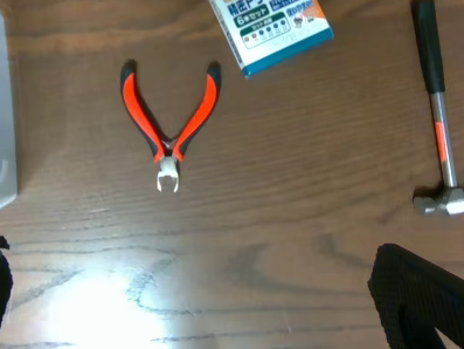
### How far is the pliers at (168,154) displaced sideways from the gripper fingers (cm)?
1.7 to the left

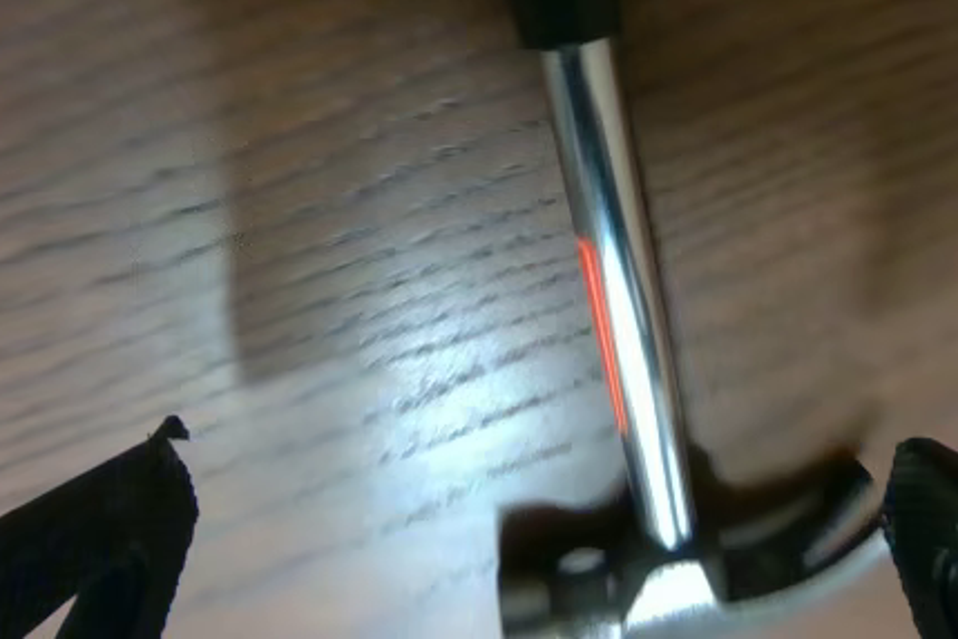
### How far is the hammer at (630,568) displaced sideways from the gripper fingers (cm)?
1.6 to the right

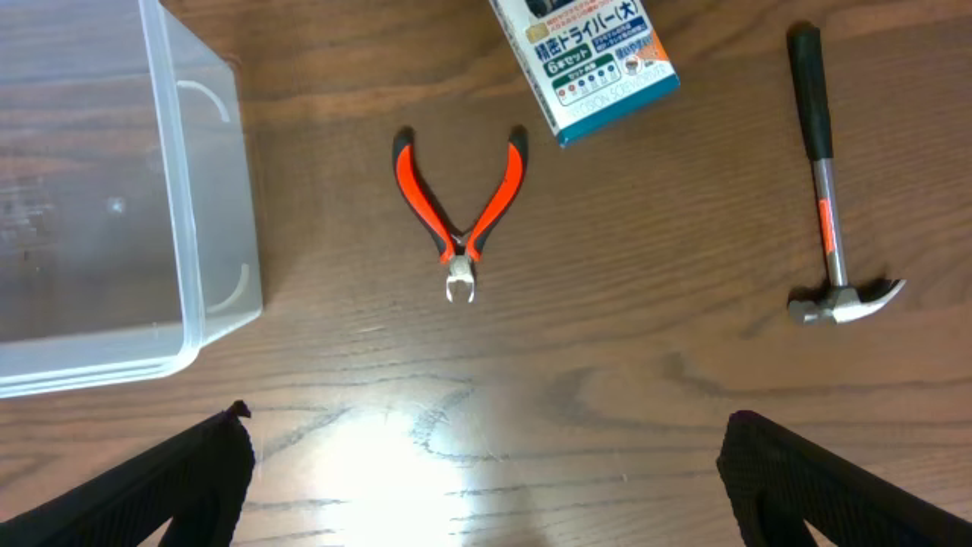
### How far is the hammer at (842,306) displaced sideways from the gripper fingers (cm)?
22.0 to the right

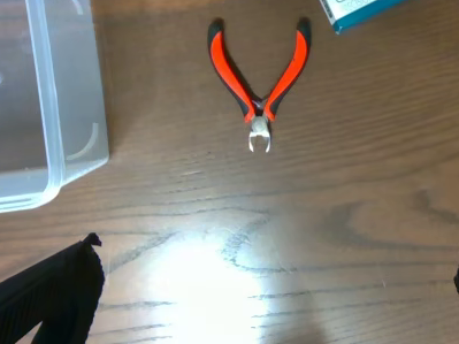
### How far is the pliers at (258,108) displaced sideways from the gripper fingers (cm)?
1.6 to the left

